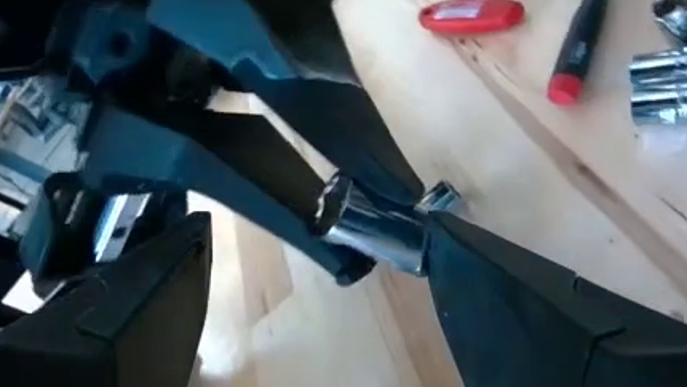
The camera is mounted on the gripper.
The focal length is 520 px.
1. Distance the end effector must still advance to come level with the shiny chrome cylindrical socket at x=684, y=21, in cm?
11.2 cm
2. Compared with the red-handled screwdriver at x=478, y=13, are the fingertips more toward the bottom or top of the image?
bottom
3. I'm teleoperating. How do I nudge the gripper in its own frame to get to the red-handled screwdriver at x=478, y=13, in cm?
right 10.9 cm, up 2.4 cm, forward 22.1 cm
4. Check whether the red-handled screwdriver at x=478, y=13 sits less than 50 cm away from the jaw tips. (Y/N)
Y
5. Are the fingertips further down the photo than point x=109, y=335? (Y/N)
N
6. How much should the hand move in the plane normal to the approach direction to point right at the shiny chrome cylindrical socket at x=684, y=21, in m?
right 0.151 m, up 0.032 m
